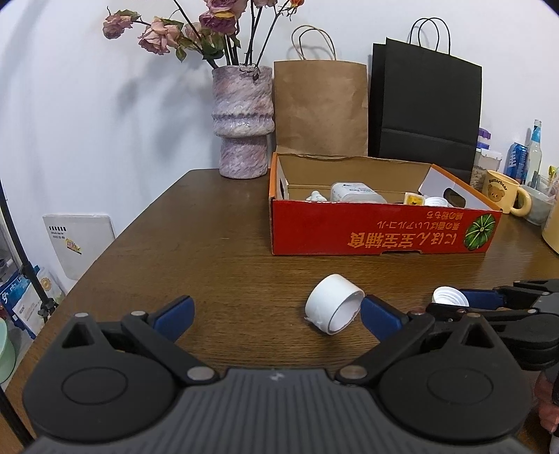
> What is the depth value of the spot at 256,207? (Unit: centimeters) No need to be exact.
approx. 42 centimetres
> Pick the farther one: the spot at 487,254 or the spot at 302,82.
the spot at 302,82
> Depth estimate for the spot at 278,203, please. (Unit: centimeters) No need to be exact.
approx. 26 centimetres
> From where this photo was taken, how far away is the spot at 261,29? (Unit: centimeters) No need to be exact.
approx. 47 centimetres
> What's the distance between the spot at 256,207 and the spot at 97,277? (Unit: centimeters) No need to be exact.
approx. 26 centimetres
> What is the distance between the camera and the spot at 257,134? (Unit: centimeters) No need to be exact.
approx. 50 centimetres
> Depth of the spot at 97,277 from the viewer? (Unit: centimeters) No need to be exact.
approx. 25 centimetres
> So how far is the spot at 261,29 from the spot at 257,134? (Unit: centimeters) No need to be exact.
approx. 28 centimetres
